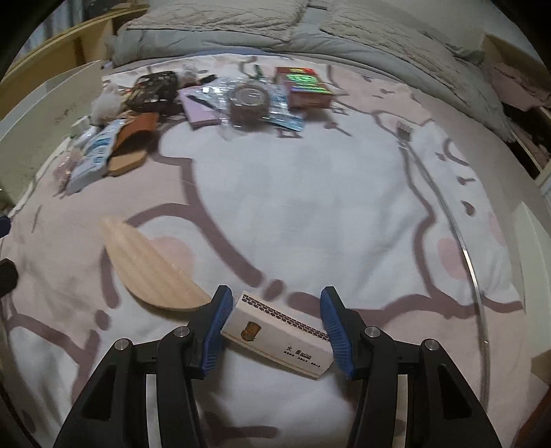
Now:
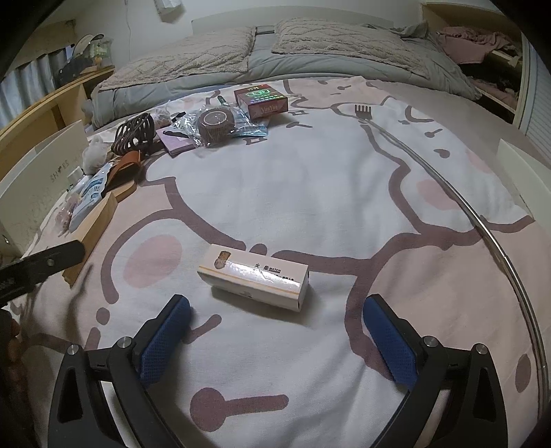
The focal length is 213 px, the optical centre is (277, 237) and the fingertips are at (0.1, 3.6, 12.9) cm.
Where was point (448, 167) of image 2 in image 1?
[469, 227]
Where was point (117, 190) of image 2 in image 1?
[125, 159]
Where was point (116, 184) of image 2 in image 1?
[125, 151]
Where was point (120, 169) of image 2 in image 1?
[131, 135]
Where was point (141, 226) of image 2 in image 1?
[148, 218]
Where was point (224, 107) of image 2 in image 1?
[261, 85]
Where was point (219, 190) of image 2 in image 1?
[242, 194]
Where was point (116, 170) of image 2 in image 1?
[127, 135]
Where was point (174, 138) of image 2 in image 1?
[197, 106]
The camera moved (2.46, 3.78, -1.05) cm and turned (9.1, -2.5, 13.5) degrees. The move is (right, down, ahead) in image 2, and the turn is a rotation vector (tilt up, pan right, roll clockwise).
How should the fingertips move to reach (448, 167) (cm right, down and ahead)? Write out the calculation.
Same point in image 1: (469, 227)
Lens distortion: large, but it mostly cancels out here
With the camera's turn undone = (469, 227) rotated by (-9.1, 2.5, -13.5) degrees = (480, 214)
Parallax in y = 214 - 167 = 47 px
Pixels from centre = 214 - 237 = -23 px
Depth = (focal length * move down - pixels from centre * move ahead) / parallax = (213 * 3.78 - (-23) * (-1.05)) / 47 = (805.14 - 24.15) / 47 = 780.99 / 47 = 16.6 cm
Right of the camera: about 18.6 cm
Down from the camera: about -7.6 cm
Offset = (right, down, depth) - fingertips = (18.6, -7.6, 16.6) - (0.1, 3.6, 12.9) = (18.5, -11.2, 3.7) cm
If I closed now, would that point be between the fingertips? no
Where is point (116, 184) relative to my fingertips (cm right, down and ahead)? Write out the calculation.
Same point in image 1: (125, 151)
Lens distortion: large, but it mostly cancels out here
With the camera's turn undone = (125, 151) rotated by (-9.1, 2.5, -13.5) degrees = (133, 224)
Parallax in y = 224 - 184 = 40 px
Pixels from centre = 224 - 237 = -13 px
Depth = (focal length * move down - pixels from centre * move ahead) / parallax = (213 * 3.78 - (-13) * (-1.05)) / 40 = (805.14 - 13.65) / 40 = 791.49 / 40 = 19.8 cm
Right of the camera: about -19.4 cm
Down from the camera: about -6.3 cm
Offset = (right, down, depth) - fingertips = (-19.4, -6.3, 19.8) - (0.1, 3.6, 12.9) = (-19.5, -9.9, 6.9) cm
If I closed now, would that point be between the fingertips? no
